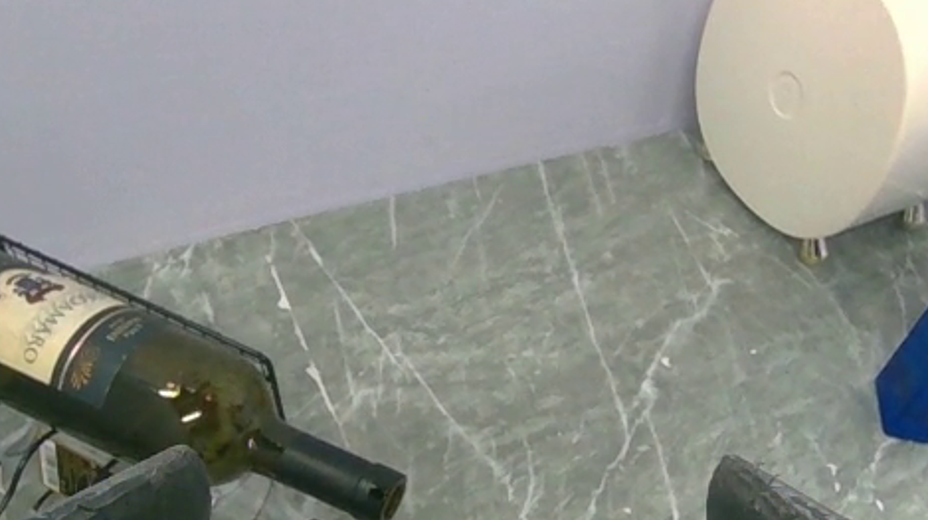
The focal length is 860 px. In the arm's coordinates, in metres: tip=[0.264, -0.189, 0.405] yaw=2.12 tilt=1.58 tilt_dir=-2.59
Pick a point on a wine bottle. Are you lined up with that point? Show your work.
Wine bottle: pixel (76, 356)
Where the gripper would land, going straight down: below the picture
Gap right in the picture: about -0.175 m
Gap up in the picture: about 0.186 m
Picture right, in the arm's axes = (cos(yaw), sin(yaw)) = (cos(2.12), sin(2.12)) = (-0.522, 0.853)
Picture up, in the arm's axes = (-sin(yaw), cos(yaw)) = (-0.853, -0.522)
Move = gap right * picture right + gap up * picture up = -0.175 * (-0.522, 0.853) + 0.186 * (-0.853, -0.522) = (-0.067, -0.246) m
Goal = tip + move = (0.264, -0.189) + (-0.067, -0.246) = (0.197, -0.435) m
Length of the move = sqrt((-0.067)^2 + (-0.246)^2) = 0.255 m
Lined up (within 0.02 m)? 0.255 >= 0.02, so no
